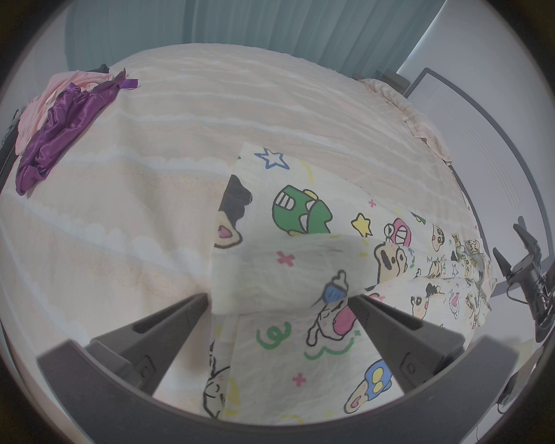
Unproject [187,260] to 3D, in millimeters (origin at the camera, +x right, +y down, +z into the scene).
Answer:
(-55, 24, 83)

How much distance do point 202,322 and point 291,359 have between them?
0.179 ft

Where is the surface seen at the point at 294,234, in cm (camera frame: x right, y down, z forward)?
(1.2, 0.8, 10.0)

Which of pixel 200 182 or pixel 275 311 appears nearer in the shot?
pixel 275 311

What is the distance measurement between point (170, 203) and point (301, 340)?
0.125 metres

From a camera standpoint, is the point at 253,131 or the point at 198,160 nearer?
the point at 198,160

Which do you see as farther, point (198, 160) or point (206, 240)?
point (198, 160)

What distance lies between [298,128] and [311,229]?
0.141 m

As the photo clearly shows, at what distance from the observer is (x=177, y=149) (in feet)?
0.383

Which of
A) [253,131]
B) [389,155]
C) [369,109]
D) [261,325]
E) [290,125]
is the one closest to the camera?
[261,325]

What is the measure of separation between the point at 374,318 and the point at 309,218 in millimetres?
76

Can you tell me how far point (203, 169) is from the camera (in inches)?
4.45

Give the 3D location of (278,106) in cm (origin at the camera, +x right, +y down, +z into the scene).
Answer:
(0.3, -17.3, 19.0)

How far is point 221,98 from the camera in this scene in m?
0.170

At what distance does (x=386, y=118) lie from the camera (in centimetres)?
36.8

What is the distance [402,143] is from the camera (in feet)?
0.983

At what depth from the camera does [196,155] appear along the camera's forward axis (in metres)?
0.117

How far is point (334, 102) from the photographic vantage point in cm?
27.0

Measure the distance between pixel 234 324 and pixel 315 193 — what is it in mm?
108

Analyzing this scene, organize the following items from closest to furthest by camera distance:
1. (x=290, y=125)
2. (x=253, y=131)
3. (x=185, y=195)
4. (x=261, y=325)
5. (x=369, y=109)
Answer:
(x=261, y=325) < (x=185, y=195) < (x=253, y=131) < (x=290, y=125) < (x=369, y=109)

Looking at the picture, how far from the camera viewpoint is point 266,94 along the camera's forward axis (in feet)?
0.667

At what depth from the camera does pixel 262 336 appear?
70 millimetres

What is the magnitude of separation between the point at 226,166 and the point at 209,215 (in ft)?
0.154
